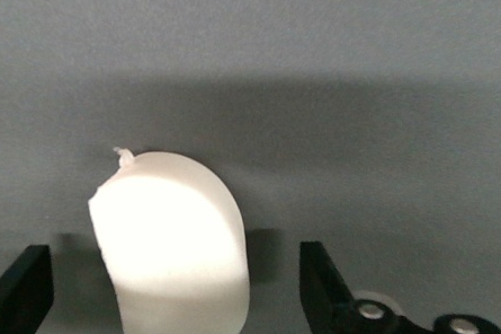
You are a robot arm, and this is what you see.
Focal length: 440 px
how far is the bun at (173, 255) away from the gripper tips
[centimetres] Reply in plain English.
The bun at (173, 255) lies roughly 4.2 cm from the fingertips.

